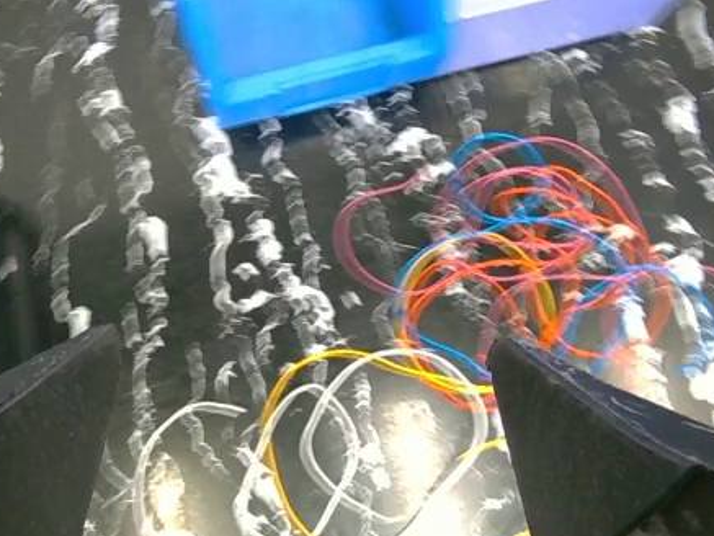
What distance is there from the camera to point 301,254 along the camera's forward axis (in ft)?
1.345

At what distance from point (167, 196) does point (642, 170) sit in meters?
0.319

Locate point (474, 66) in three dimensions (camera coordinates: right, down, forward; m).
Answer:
(0.081, -0.139, 0.444)

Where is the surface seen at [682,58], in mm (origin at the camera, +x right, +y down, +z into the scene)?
(230, -149, 462)

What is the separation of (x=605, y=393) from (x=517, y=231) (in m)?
0.325

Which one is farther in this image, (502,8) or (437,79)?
(437,79)

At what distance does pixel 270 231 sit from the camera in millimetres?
411

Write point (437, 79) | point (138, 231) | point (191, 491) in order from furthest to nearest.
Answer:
point (437, 79) > point (138, 231) > point (191, 491)

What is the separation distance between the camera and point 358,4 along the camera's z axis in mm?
447

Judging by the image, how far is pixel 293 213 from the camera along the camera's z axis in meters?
0.415

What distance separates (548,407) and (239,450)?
294mm

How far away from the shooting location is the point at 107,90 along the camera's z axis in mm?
422

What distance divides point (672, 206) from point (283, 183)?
261mm

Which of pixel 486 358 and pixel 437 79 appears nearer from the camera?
pixel 486 358

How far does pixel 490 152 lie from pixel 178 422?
0.268m

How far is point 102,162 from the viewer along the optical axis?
0.412 meters

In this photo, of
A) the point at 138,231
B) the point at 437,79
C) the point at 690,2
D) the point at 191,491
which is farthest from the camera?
the point at 690,2

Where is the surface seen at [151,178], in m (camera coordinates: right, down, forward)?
(-0.136, -0.059, 0.412)

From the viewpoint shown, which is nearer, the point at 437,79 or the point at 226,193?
the point at 226,193

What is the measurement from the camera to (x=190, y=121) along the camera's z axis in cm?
42.3

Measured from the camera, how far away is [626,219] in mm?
433

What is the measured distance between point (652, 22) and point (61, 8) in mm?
418

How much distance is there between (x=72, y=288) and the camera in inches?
15.47
